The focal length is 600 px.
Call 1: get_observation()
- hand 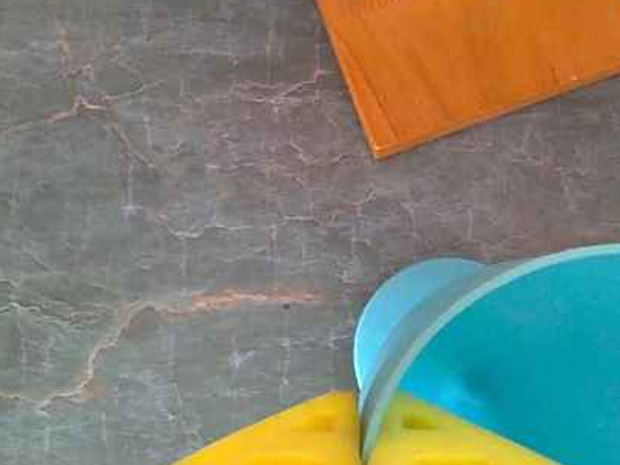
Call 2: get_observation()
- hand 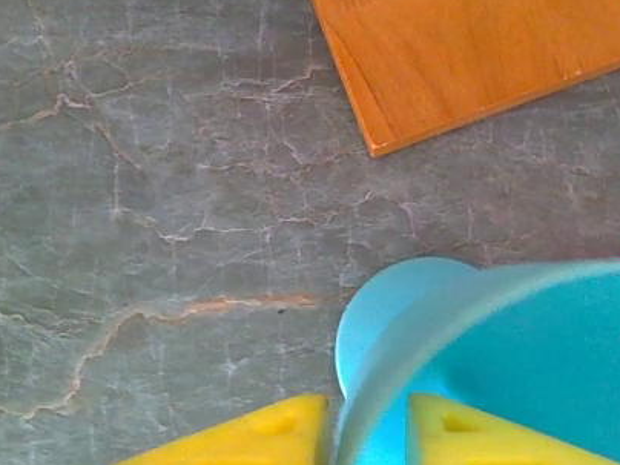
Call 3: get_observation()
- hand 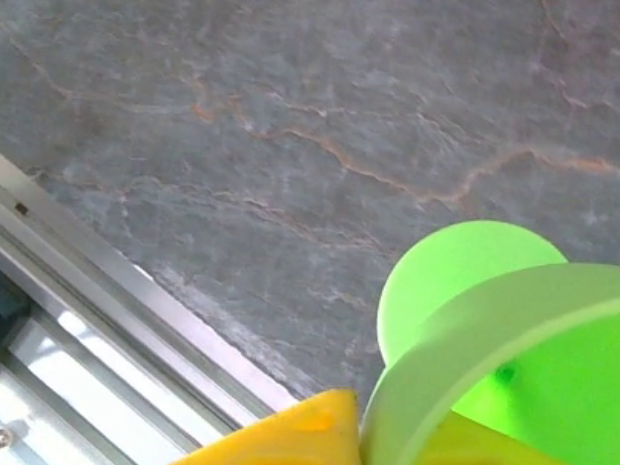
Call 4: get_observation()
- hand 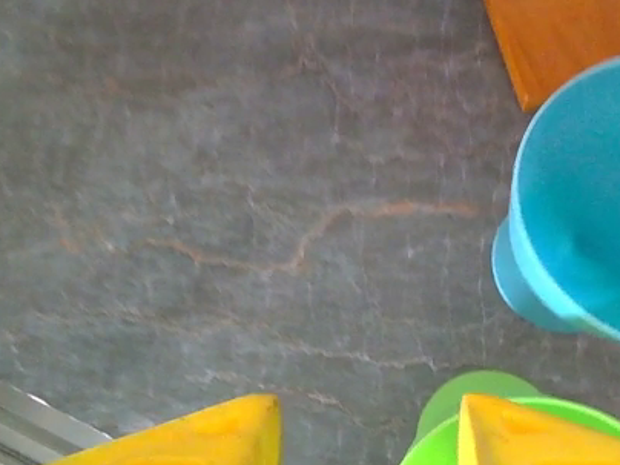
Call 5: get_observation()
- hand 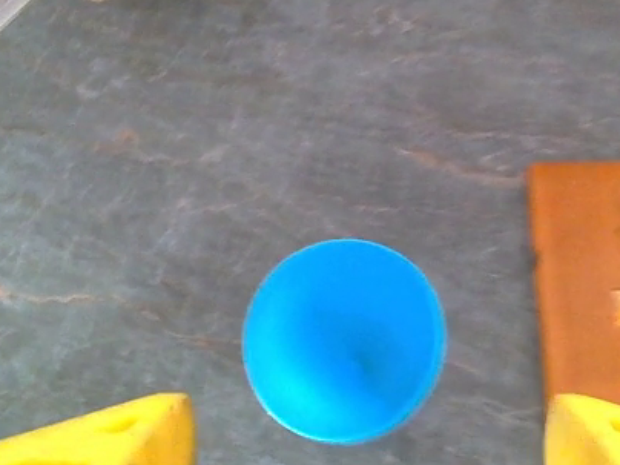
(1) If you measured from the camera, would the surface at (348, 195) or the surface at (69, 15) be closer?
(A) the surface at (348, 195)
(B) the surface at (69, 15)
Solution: A
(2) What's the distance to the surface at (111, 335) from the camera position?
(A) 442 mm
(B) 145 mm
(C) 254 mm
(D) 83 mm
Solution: A
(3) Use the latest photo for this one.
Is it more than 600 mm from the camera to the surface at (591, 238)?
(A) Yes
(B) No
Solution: B
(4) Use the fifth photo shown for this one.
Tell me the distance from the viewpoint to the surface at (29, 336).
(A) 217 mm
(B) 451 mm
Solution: B
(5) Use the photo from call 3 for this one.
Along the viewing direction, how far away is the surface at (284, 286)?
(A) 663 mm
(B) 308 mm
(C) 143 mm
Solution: B
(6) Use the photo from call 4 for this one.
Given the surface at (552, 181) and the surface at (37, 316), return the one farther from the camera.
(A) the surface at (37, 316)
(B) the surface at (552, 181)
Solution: A
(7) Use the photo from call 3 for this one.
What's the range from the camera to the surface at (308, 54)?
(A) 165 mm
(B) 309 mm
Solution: B
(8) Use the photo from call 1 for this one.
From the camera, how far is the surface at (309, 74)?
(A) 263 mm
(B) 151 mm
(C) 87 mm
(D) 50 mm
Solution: A
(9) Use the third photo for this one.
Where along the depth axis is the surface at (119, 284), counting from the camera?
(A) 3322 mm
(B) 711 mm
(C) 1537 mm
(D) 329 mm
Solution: D
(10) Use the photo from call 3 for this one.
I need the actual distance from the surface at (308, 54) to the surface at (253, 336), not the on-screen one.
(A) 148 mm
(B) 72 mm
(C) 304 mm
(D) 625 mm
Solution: A
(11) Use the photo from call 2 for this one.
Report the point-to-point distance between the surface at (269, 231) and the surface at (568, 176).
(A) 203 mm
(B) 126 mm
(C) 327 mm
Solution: B
